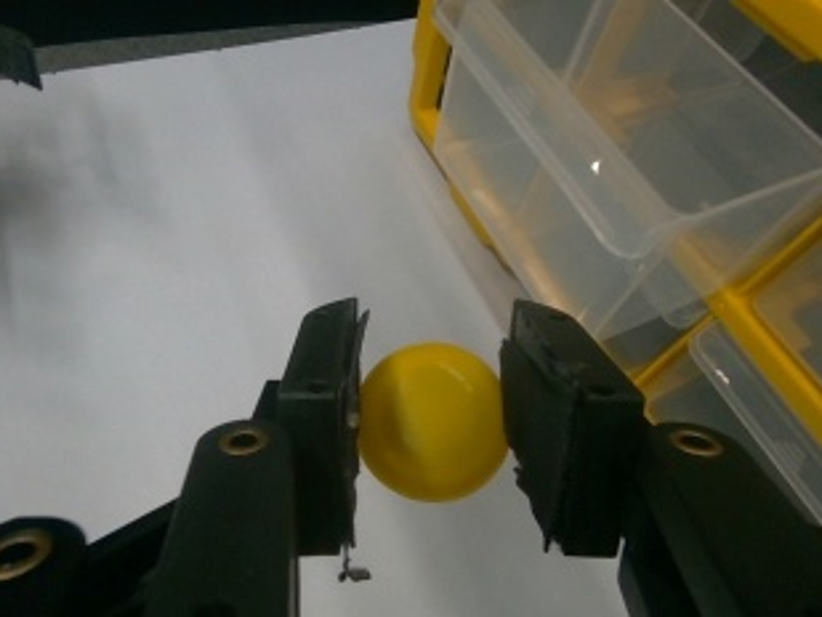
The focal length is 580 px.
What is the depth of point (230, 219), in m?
0.379
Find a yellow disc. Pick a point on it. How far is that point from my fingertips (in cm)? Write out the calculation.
Where the fingertips would meet: pixel (422, 362), depth ≈ 11.2 cm
Yellow disc: pixel (429, 429), depth ≈ 8.5 cm
Ahead = object depth - fingertip depth = 8.5 - 11.2 = -2.7 cm
Right of the fingertips ≈ -0.1 cm
Down from the fingertips ≈ 0.8 cm
Total distance = √(ahead² + right² + down²) = √((-2.7)² + (-0.1)² + 0.8²) = 2.8 cm
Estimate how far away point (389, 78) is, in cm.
47.0
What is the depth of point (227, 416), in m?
0.310
